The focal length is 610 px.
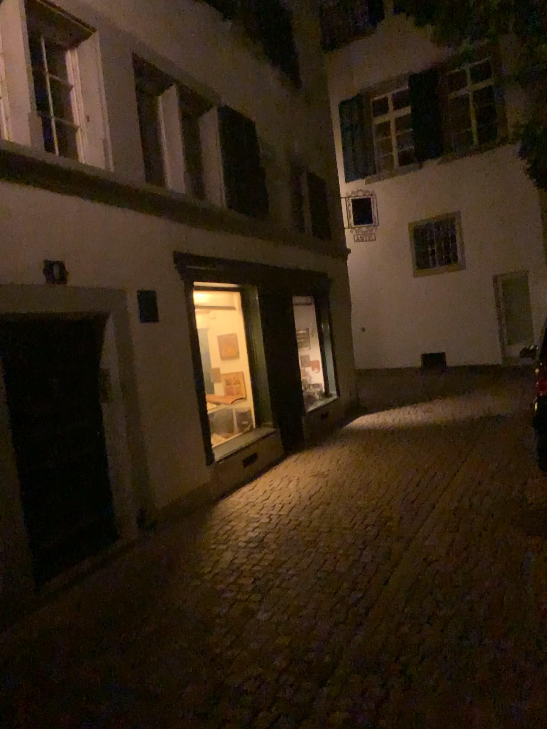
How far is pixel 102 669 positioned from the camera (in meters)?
3.05

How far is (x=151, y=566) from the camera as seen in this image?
4359 millimetres

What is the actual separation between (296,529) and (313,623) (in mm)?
1477

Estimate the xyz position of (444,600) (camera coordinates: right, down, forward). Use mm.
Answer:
(977, 1387, 3436)

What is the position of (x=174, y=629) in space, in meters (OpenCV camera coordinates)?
(-0.56, 1.54, 3.42)

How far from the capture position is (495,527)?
445 centimetres

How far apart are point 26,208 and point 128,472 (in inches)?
87.2

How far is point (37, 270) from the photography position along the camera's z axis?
162 inches

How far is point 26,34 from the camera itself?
4.41 m

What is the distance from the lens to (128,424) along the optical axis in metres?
4.99

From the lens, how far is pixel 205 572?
13.7ft

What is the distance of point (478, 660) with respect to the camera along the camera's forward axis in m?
2.80

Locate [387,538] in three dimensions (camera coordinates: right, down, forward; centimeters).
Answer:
(86, 135, 450)

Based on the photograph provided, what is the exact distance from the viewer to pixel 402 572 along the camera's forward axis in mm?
3885

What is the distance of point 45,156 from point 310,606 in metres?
3.47

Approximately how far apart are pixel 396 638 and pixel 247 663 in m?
0.77
